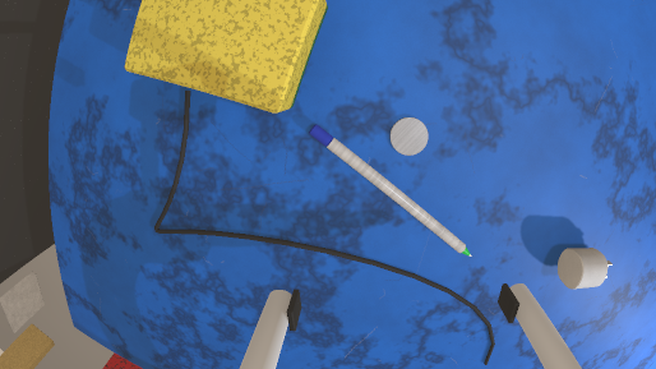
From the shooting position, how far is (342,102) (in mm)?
192

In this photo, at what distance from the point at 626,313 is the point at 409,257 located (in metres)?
0.315

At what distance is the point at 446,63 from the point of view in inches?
7.00

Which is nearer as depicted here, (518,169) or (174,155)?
(518,169)

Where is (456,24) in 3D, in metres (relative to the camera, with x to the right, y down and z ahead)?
(0.080, -0.103, 0.169)

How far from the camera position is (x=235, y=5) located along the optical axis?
0.473ft

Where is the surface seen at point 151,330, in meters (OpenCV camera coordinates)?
(-0.198, 0.157, 0.278)

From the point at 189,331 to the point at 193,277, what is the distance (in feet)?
0.245

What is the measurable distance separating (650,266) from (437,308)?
0.275 meters

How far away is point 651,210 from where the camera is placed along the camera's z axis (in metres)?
0.187

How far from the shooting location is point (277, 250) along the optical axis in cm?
22.9

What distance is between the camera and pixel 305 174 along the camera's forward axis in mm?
209

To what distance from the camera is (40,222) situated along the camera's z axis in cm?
38.2

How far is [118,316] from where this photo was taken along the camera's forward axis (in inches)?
11.01

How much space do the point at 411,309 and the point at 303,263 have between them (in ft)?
0.323
